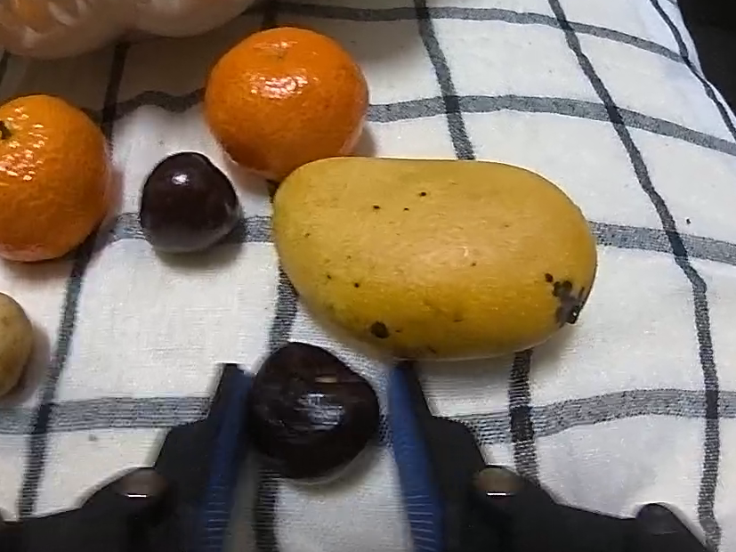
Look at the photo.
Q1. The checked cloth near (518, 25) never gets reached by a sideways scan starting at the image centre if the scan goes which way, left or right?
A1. left

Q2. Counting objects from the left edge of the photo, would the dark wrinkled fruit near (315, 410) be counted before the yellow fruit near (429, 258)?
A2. yes

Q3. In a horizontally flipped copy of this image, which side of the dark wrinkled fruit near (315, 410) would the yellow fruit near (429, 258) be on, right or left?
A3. left

